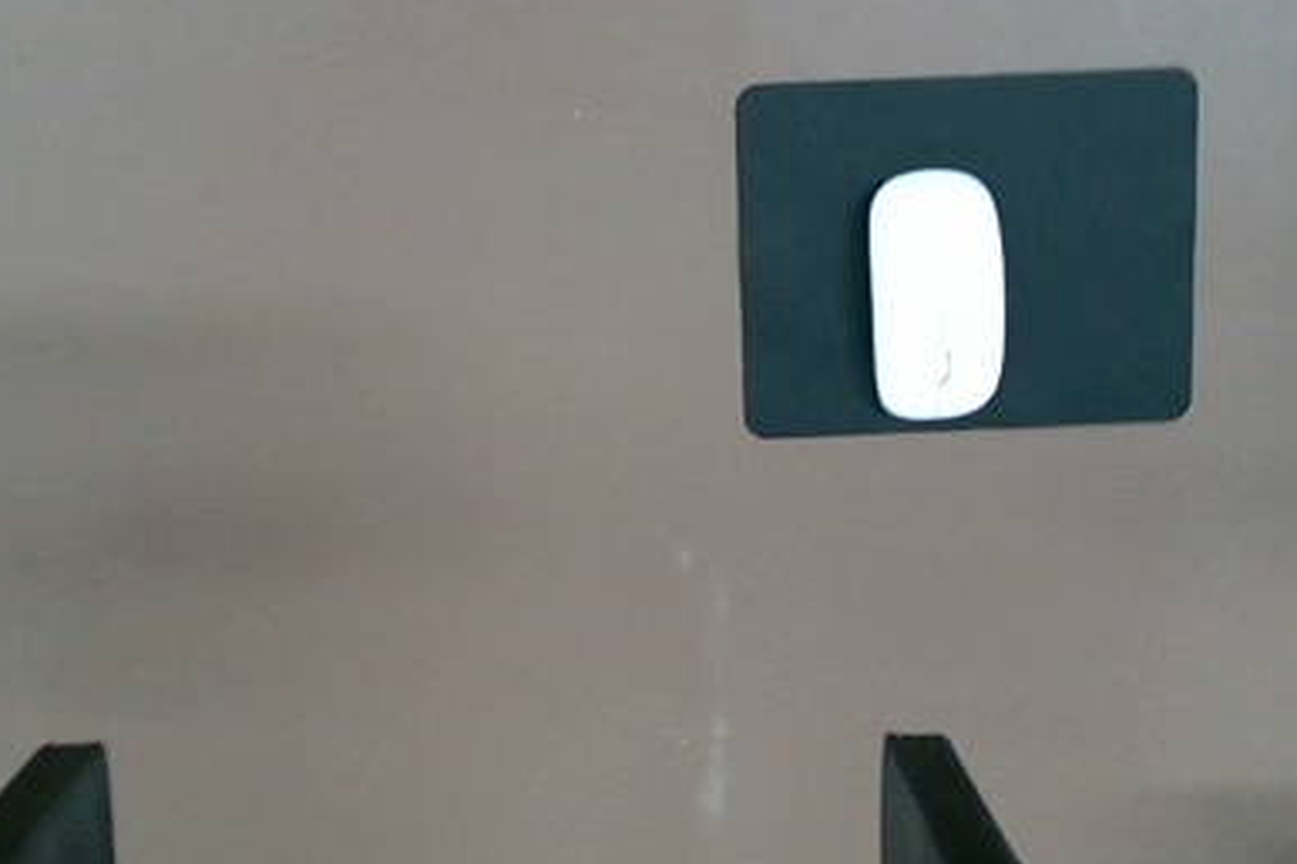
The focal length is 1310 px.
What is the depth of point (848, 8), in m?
0.574
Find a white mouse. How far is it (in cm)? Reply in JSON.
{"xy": [935, 220], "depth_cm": 58.2}
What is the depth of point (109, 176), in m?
0.590
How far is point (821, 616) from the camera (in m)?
0.622
